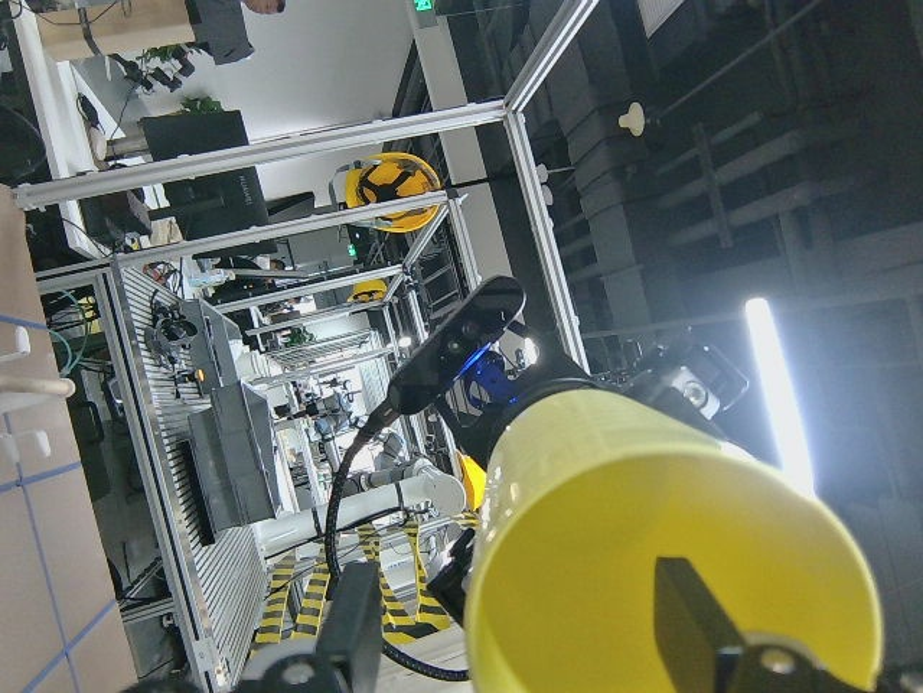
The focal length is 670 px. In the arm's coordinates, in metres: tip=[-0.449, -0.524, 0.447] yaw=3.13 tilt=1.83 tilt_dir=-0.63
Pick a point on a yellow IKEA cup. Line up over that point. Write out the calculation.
Yellow IKEA cup: pixel (603, 487)
Going straight down, the gripper lands at: (517, 589)
Gap right in the picture: about -0.016 m (measured in the arm's xy plane; from this camera angle, the point appears right of the landing spot)
Gap up in the picture: about -0.007 m (measured in the arm's xy plane; from this camera angle, the point appears above the landing spot)
Picture right, in the arm's axes = (cos(yaw), sin(yaw)) = (cos(3.13), sin(3.13)) = (-1.000, 0.012)
Picture up, in the arm's axes = (-sin(yaw), cos(yaw)) = (-0.012, -1.000)
Move = gap right * picture right + gap up * picture up = -0.016 * (-1.000, 0.012) + (-0.007) * (-0.012, -1.000) = (0.016, 0.007) m
Target = tip + move = (-0.449, -0.524) + (0.016, 0.007) = (-0.433, -0.517) m
Length of the move = sqrt(0.016^2 + 0.007^2) = 0.017 m
Lined up to begin with (within 0.02 m)? 0.017 < 0.02, so yes
